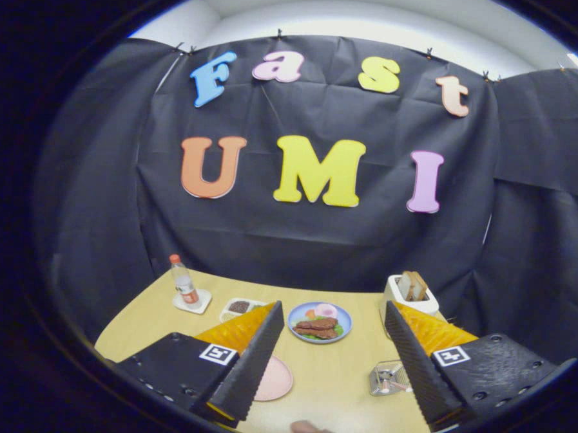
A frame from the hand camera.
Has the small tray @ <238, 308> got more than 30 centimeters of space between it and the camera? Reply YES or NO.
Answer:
YES.
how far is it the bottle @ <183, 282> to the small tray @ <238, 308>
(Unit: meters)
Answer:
I'd say 0.212 meters.
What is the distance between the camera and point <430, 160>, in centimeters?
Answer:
Roughly 70.8 centimeters.
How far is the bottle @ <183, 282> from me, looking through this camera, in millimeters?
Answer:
572 millimeters or so.
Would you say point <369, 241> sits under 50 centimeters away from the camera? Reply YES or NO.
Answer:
NO.
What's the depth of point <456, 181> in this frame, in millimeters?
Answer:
703 millimeters or so.
